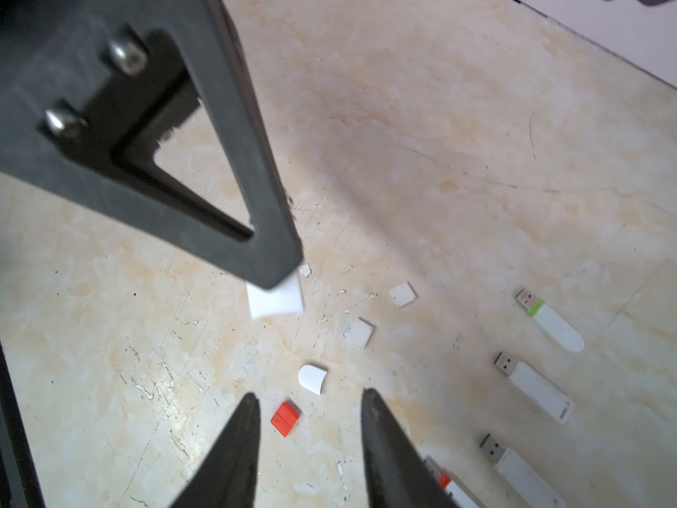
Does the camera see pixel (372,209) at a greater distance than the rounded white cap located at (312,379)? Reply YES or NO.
YES.

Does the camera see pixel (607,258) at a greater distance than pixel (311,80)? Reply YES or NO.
NO.

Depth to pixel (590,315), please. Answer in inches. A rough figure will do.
10 in.

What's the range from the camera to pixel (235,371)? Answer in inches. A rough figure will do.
9 in.

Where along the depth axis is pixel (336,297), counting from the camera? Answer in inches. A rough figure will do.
10 in.

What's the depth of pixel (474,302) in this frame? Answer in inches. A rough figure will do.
10 in.

